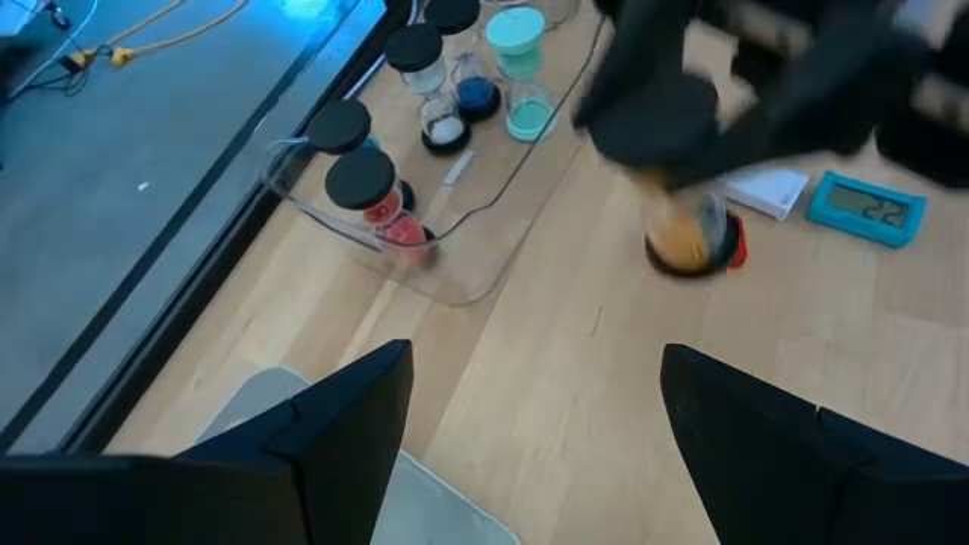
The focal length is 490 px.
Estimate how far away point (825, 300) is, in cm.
32.1
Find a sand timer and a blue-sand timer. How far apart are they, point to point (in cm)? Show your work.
Sand timer: pixel (415, 44), depth ≈ 36.8 cm
Blue-sand timer: pixel (517, 28), depth ≈ 35.8 cm
Offset in the image plane ≈ 7.6 cm
Depth offset = 36.8 − 35.8 = 1.0 cm
Distance = √(offset in the image plane² + depth offset²) = √(7.6² + 1.0²) = 7.7 cm
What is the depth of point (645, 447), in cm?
30.1
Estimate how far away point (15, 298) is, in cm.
168.4
